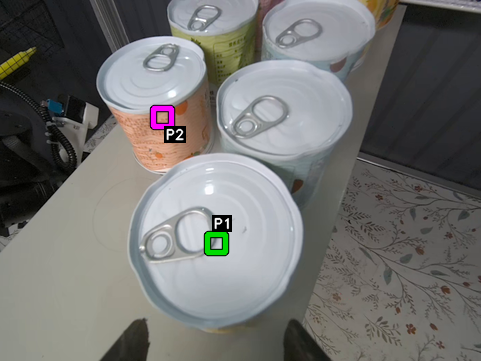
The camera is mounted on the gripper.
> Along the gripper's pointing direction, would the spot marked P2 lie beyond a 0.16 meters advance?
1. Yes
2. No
2. No
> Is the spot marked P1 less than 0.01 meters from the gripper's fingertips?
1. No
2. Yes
1. No
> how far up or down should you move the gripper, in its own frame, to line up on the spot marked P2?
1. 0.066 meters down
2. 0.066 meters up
2. 0.066 meters up
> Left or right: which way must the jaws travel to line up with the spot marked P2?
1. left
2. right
1. left
